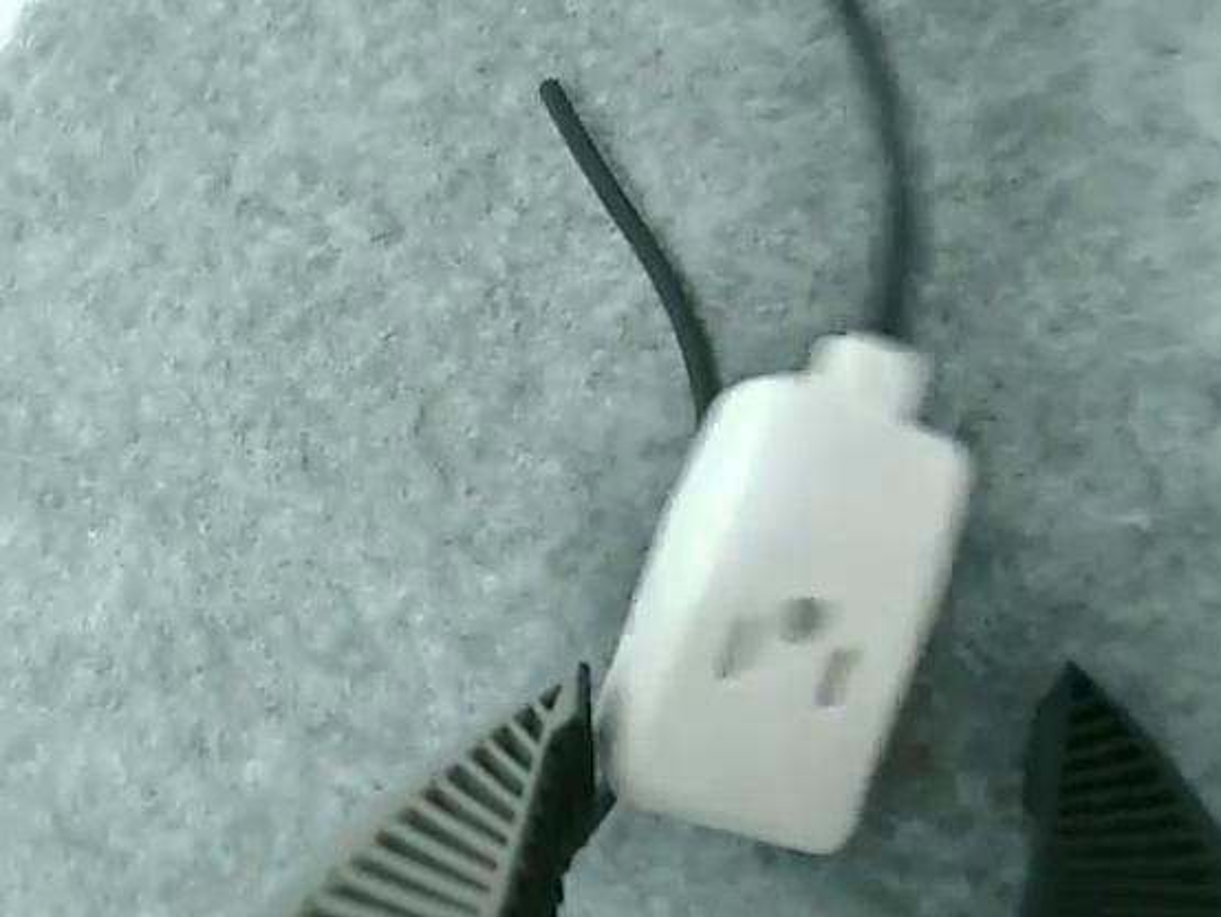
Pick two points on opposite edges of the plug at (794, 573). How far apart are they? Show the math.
True size ≈ 5.8 cm
Endpoints: (701, 823), (882, 340)
Size in the image = √((882 − 701)² + (823 − 340)²) = 516 px
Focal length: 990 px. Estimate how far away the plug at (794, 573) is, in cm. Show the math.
Depth = focal length × true size ÷ size in the image = 990 × 5.8 ÷ 516 = 11.1 cm
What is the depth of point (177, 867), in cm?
15.7
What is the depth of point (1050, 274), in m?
0.126
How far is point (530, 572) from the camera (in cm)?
14.4
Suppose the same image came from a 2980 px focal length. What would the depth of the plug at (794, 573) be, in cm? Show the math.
Depth = focal length × true size ÷ size in the image = 2980 × 5.8 ÷ 516 = 33.5 cm
